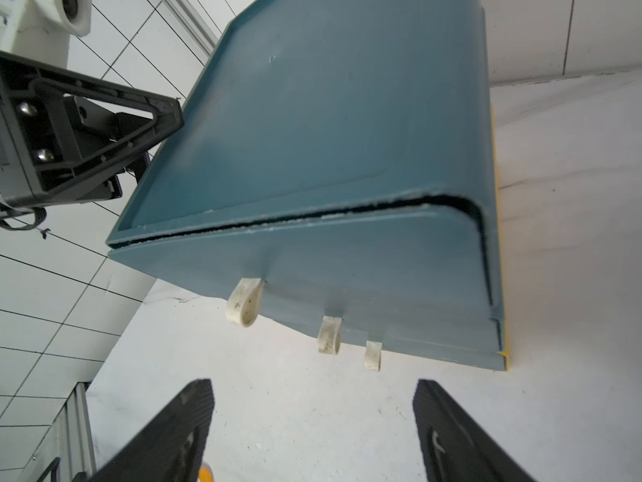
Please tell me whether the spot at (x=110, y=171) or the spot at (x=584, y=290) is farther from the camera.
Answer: The more distant is the spot at (x=584, y=290).
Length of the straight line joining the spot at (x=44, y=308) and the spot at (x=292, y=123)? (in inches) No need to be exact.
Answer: Approximately 27 inches.
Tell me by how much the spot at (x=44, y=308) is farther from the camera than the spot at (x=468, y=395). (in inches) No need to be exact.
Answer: Roughly 12 inches.
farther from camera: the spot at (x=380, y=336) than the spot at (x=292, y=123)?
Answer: Yep.
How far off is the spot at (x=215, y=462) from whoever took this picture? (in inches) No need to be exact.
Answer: Its depth is about 12 inches.
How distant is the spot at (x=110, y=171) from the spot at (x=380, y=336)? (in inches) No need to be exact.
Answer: I'd say 8 inches.
